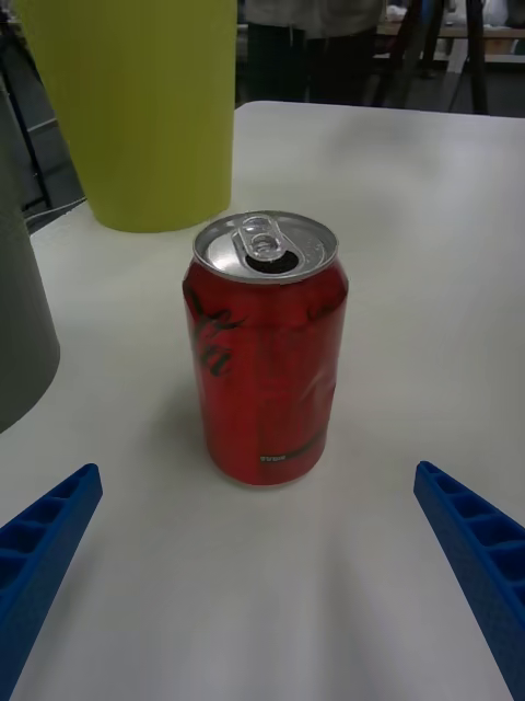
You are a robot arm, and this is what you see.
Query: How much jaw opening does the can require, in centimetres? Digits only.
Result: 6.2
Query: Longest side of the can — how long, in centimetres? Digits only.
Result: 13.2
